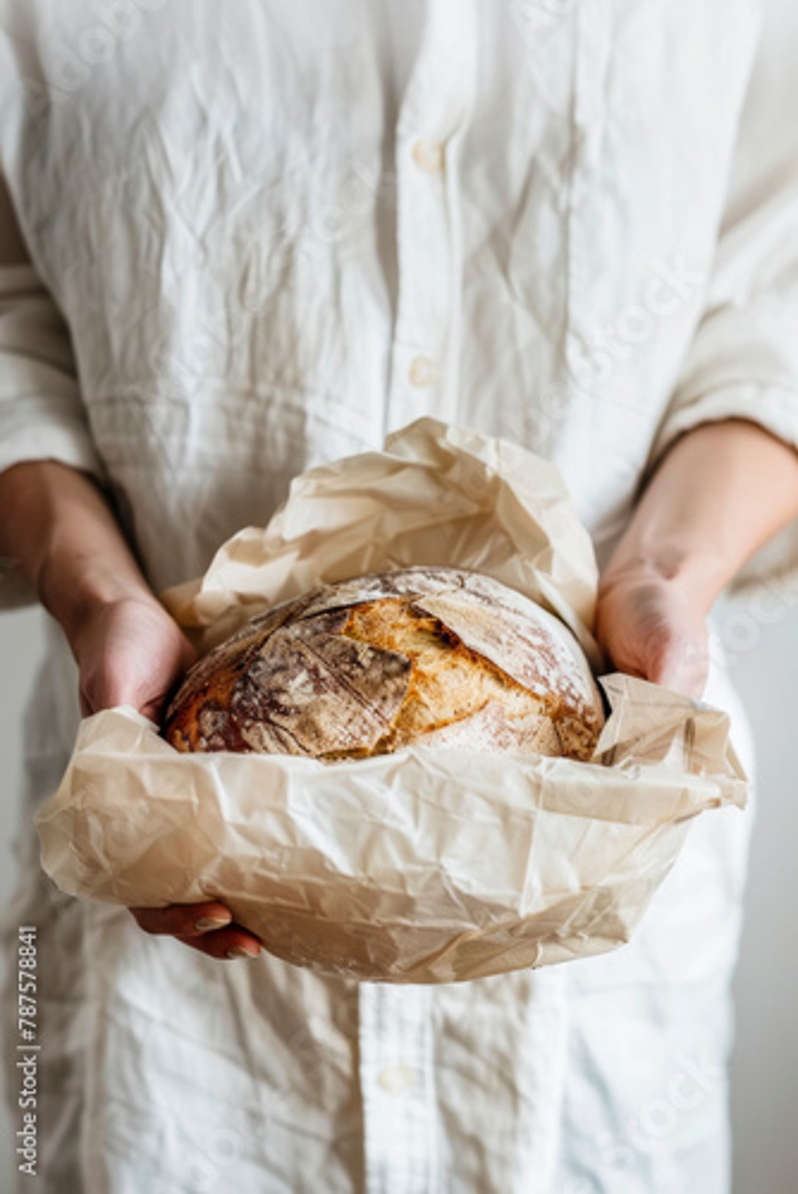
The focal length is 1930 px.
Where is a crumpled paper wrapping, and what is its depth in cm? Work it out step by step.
Position in the image: (407, 808)
Edges: (44, 836), (722, 712)
Span in the image = √((722 − 44)² + (836 − 712)²) = 689 px
Actual span ≈ 32.3 cm
Distance = focal length × actual span ÷ span in the image = 1930 × 32.3 ÷ 689 = 90.5 cm
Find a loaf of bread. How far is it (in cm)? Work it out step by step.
Position in the image: (393, 674)
Edges: (182, 684), (584, 665)
Span in the image = √((584 − 182)² + (684 − 665)²) = 402 px
Actual span ≈ 20.2 cm
Distance = focal length × actual span ÷ span in the image = 1930 × 20.2 ÷ 402 = 97.0 cm
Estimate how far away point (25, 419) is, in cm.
124.2
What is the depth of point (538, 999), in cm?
111.9
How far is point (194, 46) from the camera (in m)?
1.178
